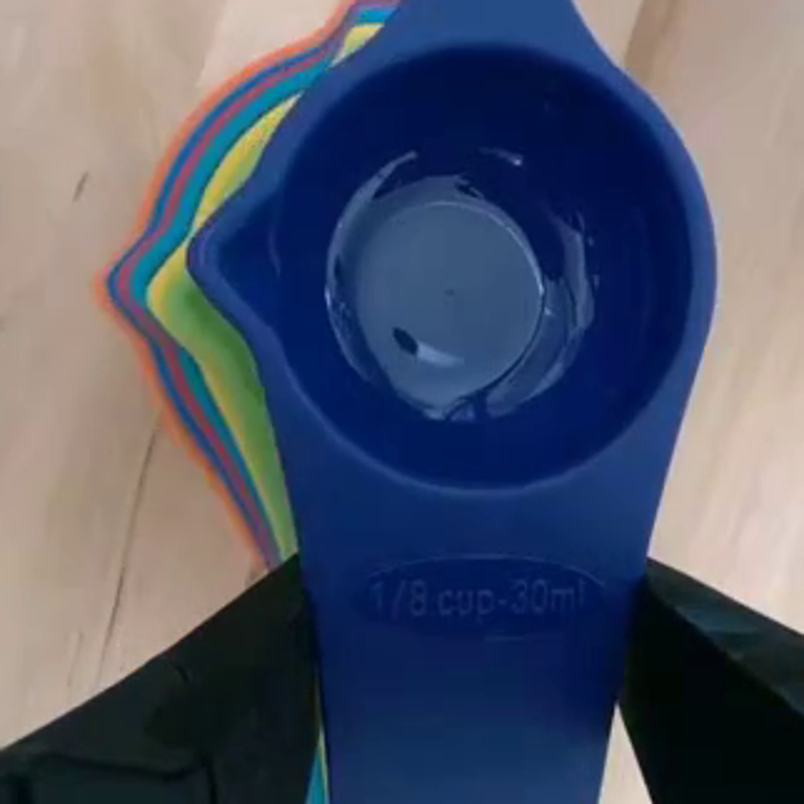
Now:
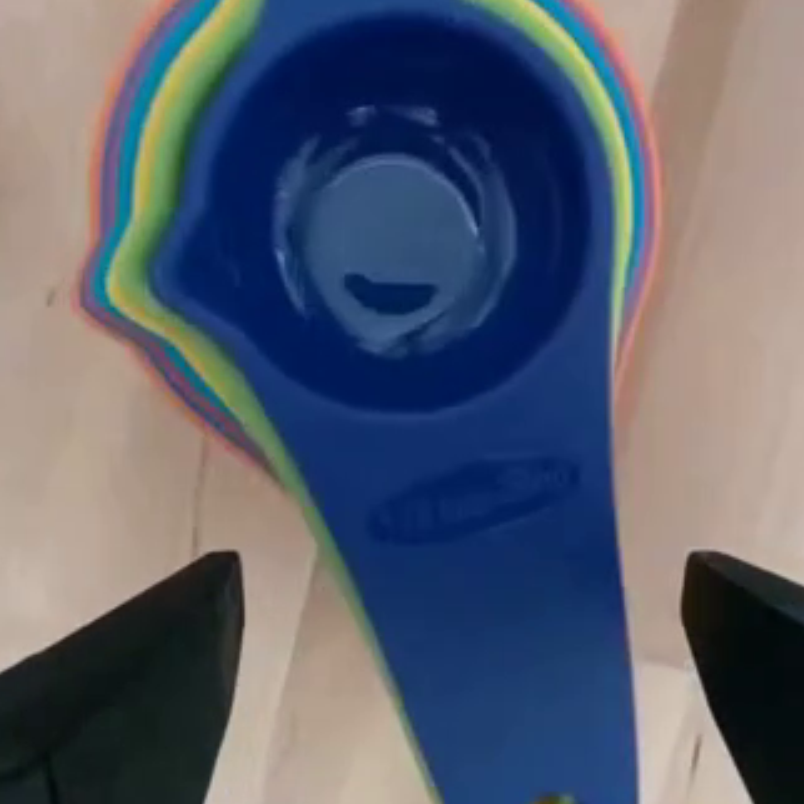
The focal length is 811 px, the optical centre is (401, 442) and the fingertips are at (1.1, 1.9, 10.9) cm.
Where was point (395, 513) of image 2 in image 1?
[388, 590]
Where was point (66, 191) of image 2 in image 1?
[25, 227]
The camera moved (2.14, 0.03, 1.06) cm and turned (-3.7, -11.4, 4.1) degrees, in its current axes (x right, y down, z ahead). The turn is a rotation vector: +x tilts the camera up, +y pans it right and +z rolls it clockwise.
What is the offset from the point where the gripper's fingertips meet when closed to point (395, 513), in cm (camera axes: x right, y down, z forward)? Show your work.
In image 1: (388, 590)
Lens distortion: small
With the camera's turn undone = (388, 590) rotated by (3.7, 11.4, -4.1) degrees = (559, 533)
Shift in x = 559 - 395 = 164 px
Pixels from centre = 559 - 401 = 158 px
Depth = (focal length · move right - pixels from centre · move ahead) / shift = (811 · 2.14 - 158 · 1.06) / 164 = (1735.54 - 167.48) / 164 = 1568.06 / 164 = 9.6 cm
Right of the camera = (x - centre x) · depth / focal length = (395 - 401) · 9.6 / 811 = -0.1 cm
Down from the camera = (y - centre y) · depth / focal length = (513 - 442) · 9.6 / 811 = 0.8 cm
Offset = (right, down, depth) - fingertips = (-0.1, 0.8, 9.6) - (1.1, 1.9, 10.9) = (-1.2, -1.1, -1.3) cm
Between the fingers? maybe
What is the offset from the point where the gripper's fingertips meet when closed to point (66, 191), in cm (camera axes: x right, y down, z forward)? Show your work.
In image 1: (25, 227)
Lens distortion: small
With the camera's turn undone = (25, 227) rotated by (3.7, 11.4, -4.1) degrees = (187, 208)
Shift in x = 187 - 66 = 121 px
Pixels from centre = 187 - 401 = -214 px
Depth = (focal length · move right - pixels from centre · move ahead) / shift = (811 · 2.14 - (-214) · 1.06) / 121 = (1735.54 - (-226.84)) / 121 = 1962.38 / 121 = 16.2 cm
Right of the camera = (x - centre x) · depth / focal length = (66 - 401) · 16.2 / 811 = -6.7 cm
Down from the camera = (y - centre y) · depth / focal length = (191 - 442) · 16.2 / 811 = -5.0 cm
Offset = (right, down, depth) - fingertips = (-6.7, -5.0, 16.2) - (1.1, 1.9, 10.9) = (-7.8, -6.9, 5.3) cm
Between the fingers? no
